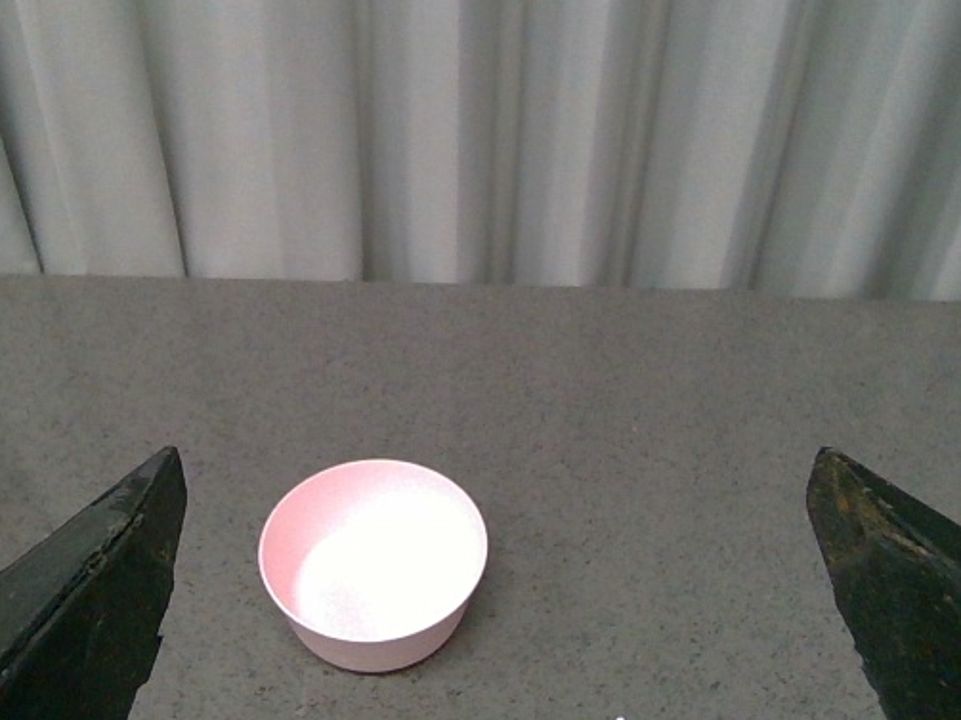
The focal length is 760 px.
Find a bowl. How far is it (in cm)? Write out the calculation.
Location: (373, 549)
Edge pixels: (289, 619), (470, 499)
Size in pixels = sqrt((470 - 289)**2 + (619 - 499)**2) = 217 px
Real size ~ 11.9 cm
Depth = focal length * real size / size in pixels = 760 * 11.9 / 217 = 41.7 cm
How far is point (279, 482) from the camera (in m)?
0.508
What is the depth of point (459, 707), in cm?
37.3
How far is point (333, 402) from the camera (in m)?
0.576
